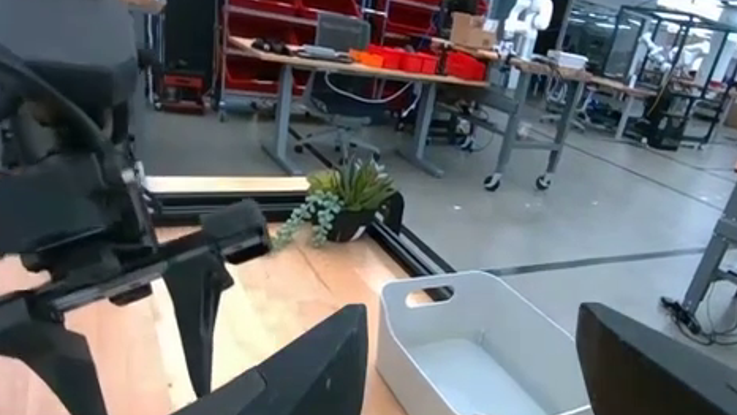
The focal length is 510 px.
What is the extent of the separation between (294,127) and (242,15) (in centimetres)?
84.4

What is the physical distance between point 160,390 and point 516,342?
1.031ft

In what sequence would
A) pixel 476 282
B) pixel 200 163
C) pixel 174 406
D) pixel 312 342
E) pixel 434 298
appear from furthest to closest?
pixel 200 163 → pixel 434 298 → pixel 476 282 → pixel 174 406 → pixel 312 342

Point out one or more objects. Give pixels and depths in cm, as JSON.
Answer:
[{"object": "plant", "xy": [340, 200], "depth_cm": 67.7}, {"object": "basket", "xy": [476, 384], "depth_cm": 46.9}]

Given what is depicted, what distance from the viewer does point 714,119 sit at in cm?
517.6

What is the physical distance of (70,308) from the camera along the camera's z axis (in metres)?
0.296

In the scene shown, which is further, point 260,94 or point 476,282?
point 260,94

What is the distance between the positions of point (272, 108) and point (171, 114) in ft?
2.477

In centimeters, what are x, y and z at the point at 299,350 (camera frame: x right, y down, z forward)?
(-1.1, 2.3, 8.2)

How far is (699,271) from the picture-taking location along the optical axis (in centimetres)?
235.1

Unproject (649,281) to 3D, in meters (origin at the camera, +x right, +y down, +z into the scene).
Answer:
(1.556, 0.406, 2.671)

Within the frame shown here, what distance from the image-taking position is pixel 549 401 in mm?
438

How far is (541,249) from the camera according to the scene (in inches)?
111.92

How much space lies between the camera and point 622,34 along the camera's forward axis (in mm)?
5291

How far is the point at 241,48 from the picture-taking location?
128.55 inches

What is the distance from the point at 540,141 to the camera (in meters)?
3.850

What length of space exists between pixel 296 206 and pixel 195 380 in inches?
19.32

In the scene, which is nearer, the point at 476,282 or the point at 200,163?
the point at 476,282
